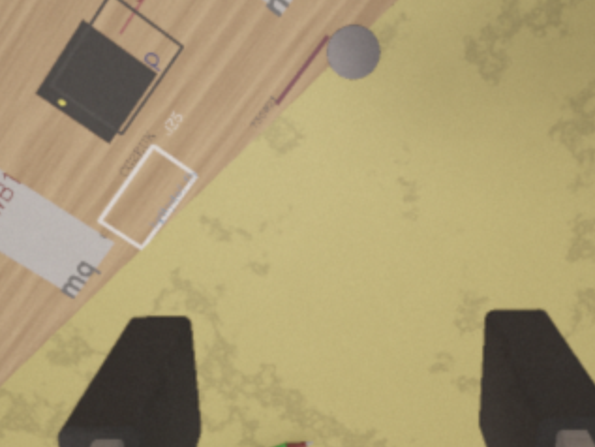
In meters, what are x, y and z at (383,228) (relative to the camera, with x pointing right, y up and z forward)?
(0.043, -0.002, 0.316)

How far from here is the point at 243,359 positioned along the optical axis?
34.7cm

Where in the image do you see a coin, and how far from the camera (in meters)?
(353,51), 0.282 meters

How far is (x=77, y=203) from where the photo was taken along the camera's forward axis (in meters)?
0.316

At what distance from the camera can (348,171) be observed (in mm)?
306

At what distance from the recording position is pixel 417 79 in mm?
288

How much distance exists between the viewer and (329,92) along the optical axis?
292 millimetres

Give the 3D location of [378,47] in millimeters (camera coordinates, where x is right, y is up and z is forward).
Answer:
(36, 78, 281)

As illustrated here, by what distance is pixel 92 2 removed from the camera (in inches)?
11.05

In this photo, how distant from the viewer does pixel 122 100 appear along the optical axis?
29.6 cm

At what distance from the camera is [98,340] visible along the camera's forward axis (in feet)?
1.132
